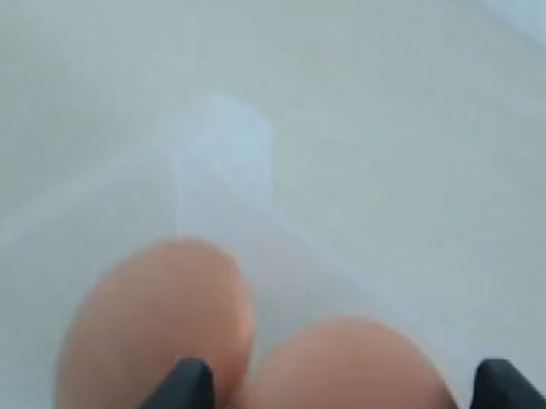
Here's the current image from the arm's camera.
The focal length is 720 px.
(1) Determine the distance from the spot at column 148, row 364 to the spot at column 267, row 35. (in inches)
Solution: 8.3 inches
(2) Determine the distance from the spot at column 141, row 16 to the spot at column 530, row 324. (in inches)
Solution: 8.8 inches
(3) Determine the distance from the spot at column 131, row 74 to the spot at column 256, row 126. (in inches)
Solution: 2.4 inches
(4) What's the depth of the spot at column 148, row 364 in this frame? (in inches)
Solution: 6.3 inches
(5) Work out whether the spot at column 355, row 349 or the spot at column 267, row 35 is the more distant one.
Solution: the spot at column 267, row 35
